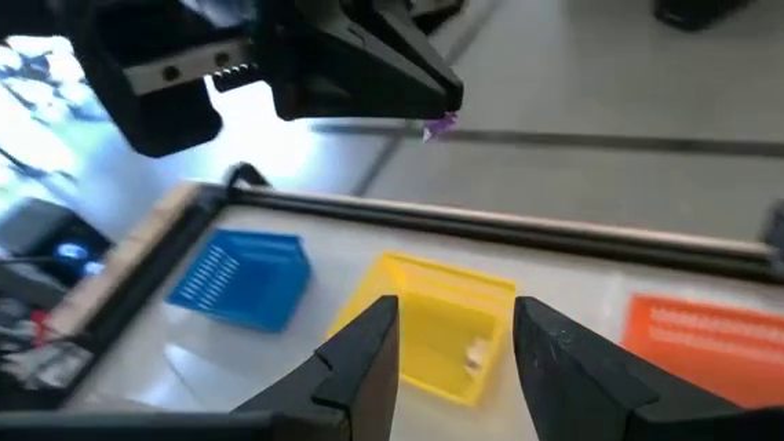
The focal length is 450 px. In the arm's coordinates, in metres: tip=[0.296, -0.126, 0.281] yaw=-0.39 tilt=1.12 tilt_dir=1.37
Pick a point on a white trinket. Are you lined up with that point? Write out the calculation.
White trinket: pixel (471, 354)
Spot straight below the gripper: below the image
Gap right in the image ~ -0.070 m
Gap up in the image ~ 0.136 m
Image right, in the arm's axes = (cos(yaw), sin(yaw)) = (cos(-0.39), sin(-0.39)) = (0.925, -0.380)
Image up, in the arm's axes = (-sin(yaw), cos(yaw)) = (0.380, 0.925)
Move = gap right * image right + gap up * image up = -0.070 * (0.925, -0.380) + 0.136 * (0.380, 0.925) = (-0.013, 0.152) m
New position = tip + move = (0.296, -0.126) + (-0.013, 0.152) = (0.283, 0.026) m
Distance to move = sqrt((-0.013)**2 + 0.152**2) = 0.153 m
Lined up (within 0.02 m)? 0.153 >= 0.02, so no
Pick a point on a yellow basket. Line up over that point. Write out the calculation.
Yellow basket: pixel (430, 328)
Spot straight below the gripper: below the image
Gap right in the image ~ -0.112 m
Gap up in the image ~ 0.176 m
Image right, in the arm's axes = (cos(yaw), sin(yaw)) = (cos(-0.39), sin(-0.39)) = (0.925, -0.380)
Image up, in the arm's axes = (-sin(yaw), cos(yaw)) = (0.380, 0.925)
Move = gap right * image right + gap up * image up = -0.112 * (0.925, -0.380) + 0.176 * (0.380, 0.925) = (-0.037, 0.205) m
New position = tip + move = (0.296, -0.126) + (-0.037, 0.205) = (0.259, 0.079) m
Distance to move = sqrt((-0.037)**2 + 0.205**2) = 0.208 m
Lined up to begin with (within 0.02 m)? 0.208 >= 0.02, so no
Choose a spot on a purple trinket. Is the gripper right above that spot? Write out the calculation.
Purple trinket: pixel (438, 127)
Spot straight below the gripper: below the image
Gap right in the image ~ -0.009 m
Gap up in the image ~ 0.097 m
Image right, in the arm's axes = (cos(yaw), sin(yaw)) = (cos(-0.39), sin(-0.39)) = (0.925, -0.380)
Image up, in the arm's axes = (-sin(yaw), cos(yaw)) = (0.380, 0.925)
Move = gap right * image right + gap up * image up = -0.009 * (0.925, -0.380) + 0.097 * (0.380, 0.925) = (0.029, 0.093) m
New position = tip + move = (0.296, -0.126) + (0.029, 0.093) = (0.325, -0.033) m
Distance to move = sqrt(0.029**2 + 0.093**2) = 0.097 m
Lined up (within 0.02 m)? 0.097 >= 0.02, so no
